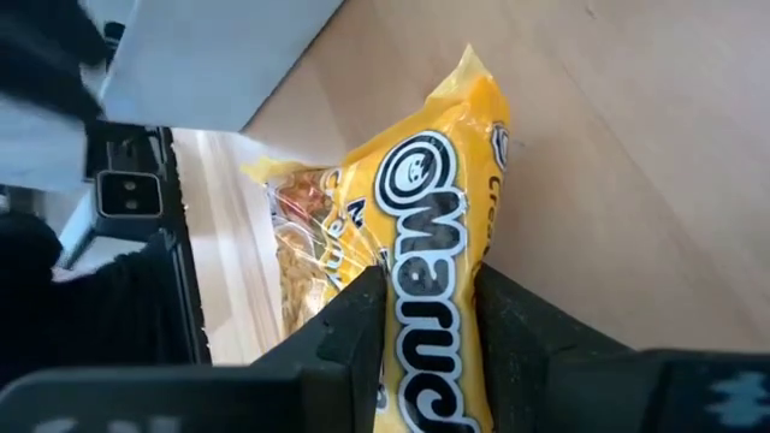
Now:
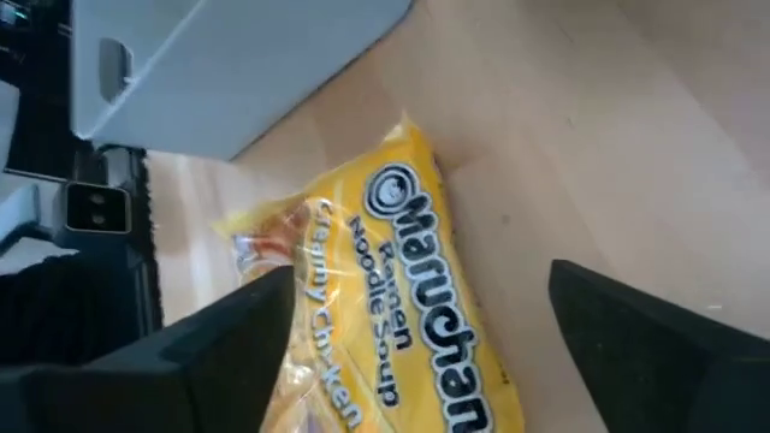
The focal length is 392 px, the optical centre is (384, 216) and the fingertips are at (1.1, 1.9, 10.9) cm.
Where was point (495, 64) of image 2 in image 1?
out of view
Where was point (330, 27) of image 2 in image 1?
out of view
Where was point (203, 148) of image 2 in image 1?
[213, 118]
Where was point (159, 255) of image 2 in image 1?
[191, 237]
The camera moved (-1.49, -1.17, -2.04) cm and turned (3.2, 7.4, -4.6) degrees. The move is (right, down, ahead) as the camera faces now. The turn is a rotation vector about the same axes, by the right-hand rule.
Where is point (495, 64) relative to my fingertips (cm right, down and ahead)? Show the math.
Same point in image 1: out of view, so can't triangulate
Depth ≈ 16.2 cm
Right of the camera = (x − centre x) × depth / focal length = (495 − 384) × 16.2 / 392 = 4.6 cm
Down from the camera = (y − centre y) × depth / focal length = (64 − 216) × 16.2 / 392 = -6.3 cm
Offset = (right, down, depth) − fingertips = (4.6, -6.3, 16.2) − (1.1, 1.9, 10.9) = (3.5, -8.2, 5.3) cm
Between the fingers? no
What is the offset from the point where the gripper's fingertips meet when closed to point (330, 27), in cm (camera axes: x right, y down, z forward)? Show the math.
Same point in image 1: out of view, so can't triangulate
Depth ≈ 18.5 cm
Right of the camera = (x − centre x) × depth / focal length = (330 − 384) × 18.5 / 392 = -2.5 cm
Down from the camera = (y − centre y) × depth / focal length = (27 − 216) × 18.5 / 392 = -8.9 cm
Offset = (right, down, depth) − fingertips = (-2.5, -8.9, 18.5) − (1.1, 1.9, 10.9) = (-3.6, -10.8, 7.6) cm
Between the fingers? no
